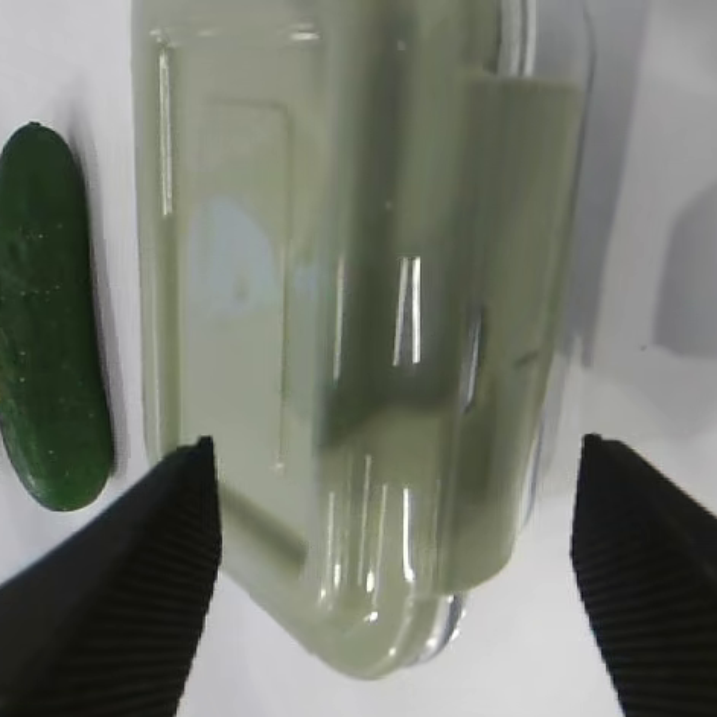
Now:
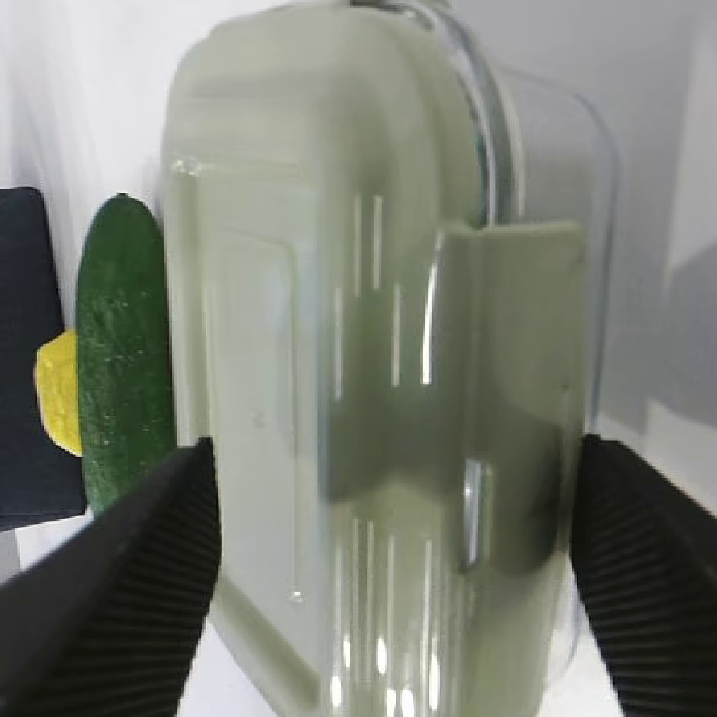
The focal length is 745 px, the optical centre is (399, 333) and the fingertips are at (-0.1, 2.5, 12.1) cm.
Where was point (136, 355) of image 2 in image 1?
[53, 289]
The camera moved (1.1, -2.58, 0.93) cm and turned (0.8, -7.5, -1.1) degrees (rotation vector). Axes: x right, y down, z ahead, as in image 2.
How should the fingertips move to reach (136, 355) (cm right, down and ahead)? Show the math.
In image 1: (53, 289)
Lens distortion: small
Corrected for the turn = (53, 289) rotated by (-0.8, 7.5, 1.1) degrees = (166, 296)
Shift in y = 296 - 355 = -59 px
Pixels from centre = 296 - 333 = -37 px
Depth = (focal length * move down - pixels from centre * move ahead) / shift = (745 * (-2.58) - (-37) * 0.93) / (-59) = (-1922.1 - (-34.41)) / (-59) = -1887.69 / (-59) = 32.0 cm
Right of the camera = (x - centre x) * depth / focal length = (136 - 399) * 32.0 / 745 = -11.3 cm
Down from the camera = (y - centre y) * depth / focal length = (355 - 333) * 32.0 / 745 = 0.9 cm
From the fingertips = (right, down, depth) - fingertips = (-11.3, 0.9, 32.0) - (-0.1, 2.5, 12.1) = (-11.2, -1.6, 19.9) cm
Is that point where the fingertips would close? no
